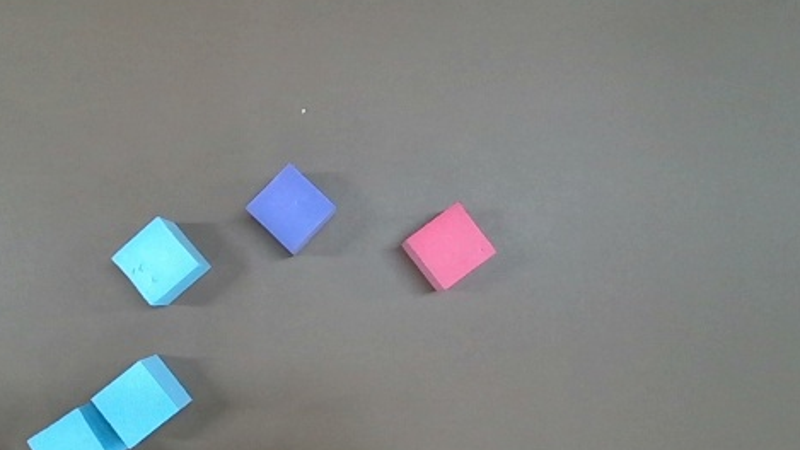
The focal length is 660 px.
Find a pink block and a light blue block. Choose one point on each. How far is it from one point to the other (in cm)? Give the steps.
Pink block: at (449, 248), depth ~ 60.6 cm
Light blue block: at (162, 261), depth ~ 61.5 cm
Difference in the image plane ~ 26.5 cm
Depth difference = 61.5 - 60.6 = 0.9 cm
Distance = sqrt(difference in the image plane**2 + depth difference**2) = sqrt(26.5**2 + 0.9**2) = 26.5 cm
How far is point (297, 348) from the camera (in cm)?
66.7
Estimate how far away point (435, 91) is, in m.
0.662
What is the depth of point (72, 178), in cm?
67.9
